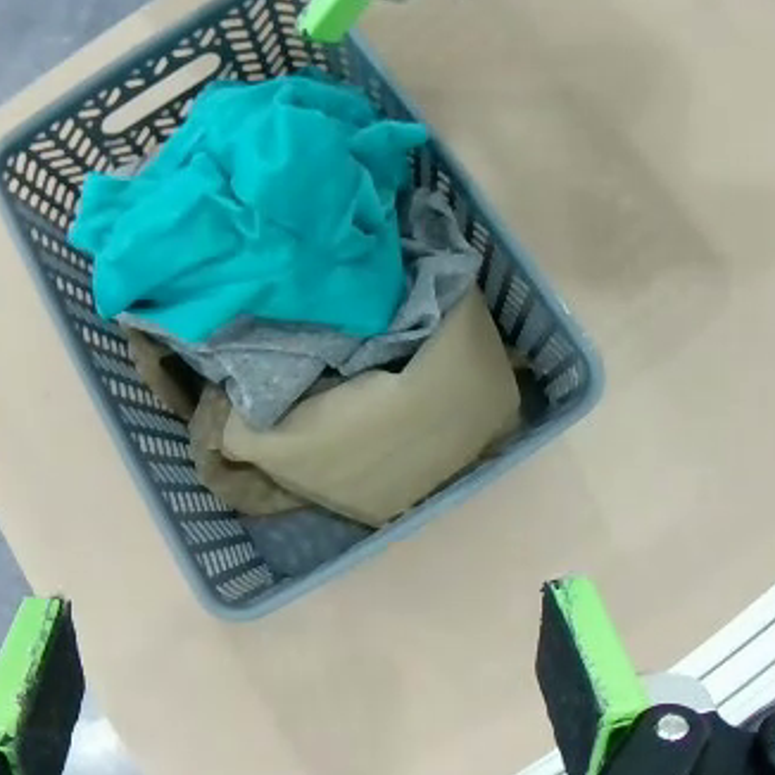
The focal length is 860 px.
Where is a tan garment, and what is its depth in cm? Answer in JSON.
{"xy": [372, 443], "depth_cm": 41.9}
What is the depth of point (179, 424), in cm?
51.4
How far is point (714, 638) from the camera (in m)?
0.45
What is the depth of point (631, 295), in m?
0.51
